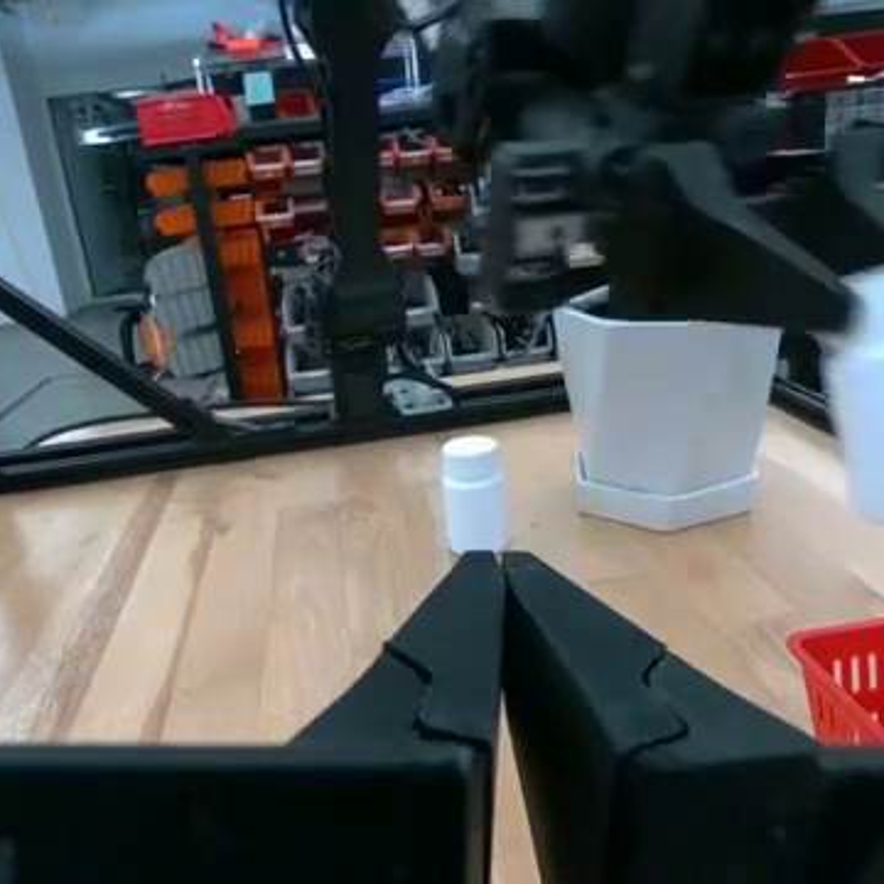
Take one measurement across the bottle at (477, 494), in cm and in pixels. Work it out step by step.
Actual span ≈ 3.9 cm
Edges: (443, 497), (504, 493)
Apparent span = √((504 - 443)² + (497 - 493)²) = 61 px
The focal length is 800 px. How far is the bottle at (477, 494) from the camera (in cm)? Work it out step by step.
Distance = focal length × actual span / apparent span = 800 × 3.9 / 61 = 51.1 cm
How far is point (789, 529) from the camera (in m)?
0.50
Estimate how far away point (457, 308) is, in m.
2.57
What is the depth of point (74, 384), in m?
3.62
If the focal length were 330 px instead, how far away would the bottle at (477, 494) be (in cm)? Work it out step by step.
Distance = focal length × actual span / apparent span = 330 × 3.9 / 61 = 21.1 cm
